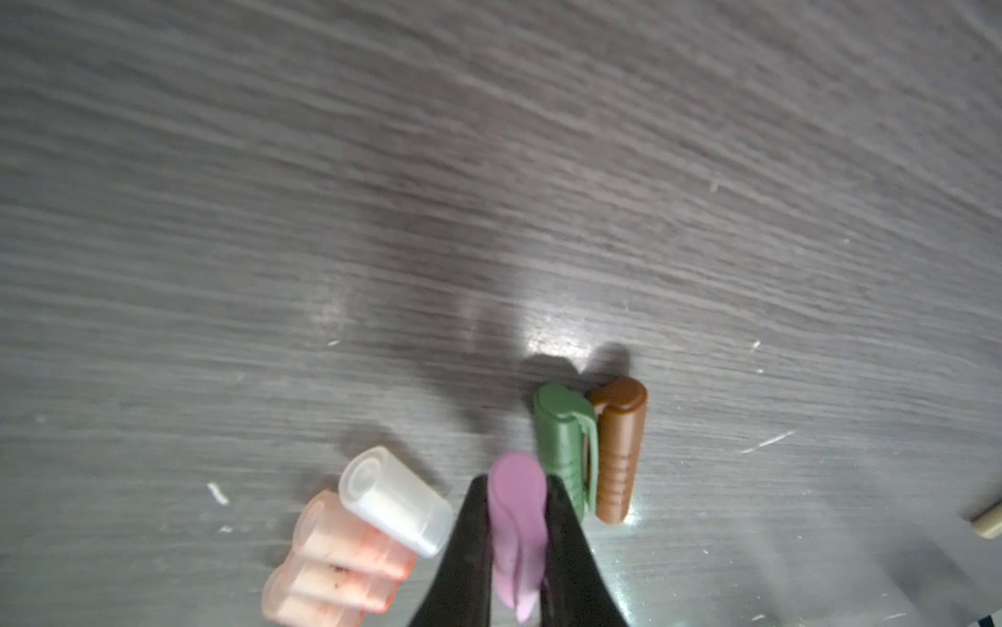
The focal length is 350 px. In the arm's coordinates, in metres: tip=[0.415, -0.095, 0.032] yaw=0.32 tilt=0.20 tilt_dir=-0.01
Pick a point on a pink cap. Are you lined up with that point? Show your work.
Pink cap: at (516, 479)
Going straight down, the gripper lands at: (499, 444)
Gap right in the image ≈ 0.000 m
Gap up in the image ≈ 0.018 m (as if seen from straight overhead; perspective puts the point's pixel below the landing spot)
Image right, in the arm's axes = (cos(yaw), sin(yaw)) = (cos(0.32), sin(0.32)) = (0.949, 0.315)
Image up, in the arm's axes = (-sin(yaw), cos(yaw)) = (-0.315, 0.949)
Move = gap right × image right + gap up × image up = 0.000 × (0.949, 0.315) + 0.018 × (-0.315, 0.949) = (-0.006, 0.017) m
New position = tip + move = (0.415, -0.095) + (-0.006, 0.017) = (0.409, -0.078) m
Distance to move = √((-0.006)² + 0.017²) = 0.018 m
Lined up (within 0.02 m)? 0.018 < 0.02, so yes
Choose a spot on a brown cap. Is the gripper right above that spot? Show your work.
Brown cap: at (621, 399)
Going straight down, the gripper lands at: (499, 444)
Gap right in the image ≈ 0.033 m
Gap up in the image ≈ 0.022 m
Image right, in the arm's axes = (cos(yaw), sin(yaw)) = (cos(0.32), sin(0.32)) = (0.949, 0.315)
Image up, in the arm's axes = (-sin(yaw), cos(yaw)) = (-0.315, 0.949)
Move = gap right × image right + gap up × image up = 0.033 × (0.949, 0.315) + 0.022 × (-0.315, 0.949) = (0.024, 0.031) m
New position = tip + move = (0.415, -0.095) + (0.024, 0.031) = (0.439, -0.064) m
Distance to move = √(0.024² + 0.031²) = 0.039 m
Lined up (within 0.02 m)? 0.039 ≥ 0.02, so no
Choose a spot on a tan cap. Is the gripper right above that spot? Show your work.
Tan cap: at (325, 582)
Going straight down, the gripper lands at: (499, 444)
Gap right in the image ≈ -0.059 m
Gap up in the image ≈ -0.037 m
Image right, in the arm's axes = (cos(yaw), sin(yaw)) = (cos(0.32), sin(0.32)) = (0.949, 0.315)
Image up, in the arm's axes = (-sin(yaw), cos(yaw)) = (-0.315, 0.949)
Move = gap right × image right + gap up × image up = -0.059 × (0.949, 0.315) + (-0.037) × (-0.315, 0.949) = (-0.044, -0.054) m
New position = tip + move = (0.415, -0.095) + (-0.044, -0.054) = (0.371, -0.149) m
Distance to move = √((-0.044)² + (-0.054)²) = 0.070 m
Lined up (within 0.02 m)? 0.070 ≥ 0.02, so no
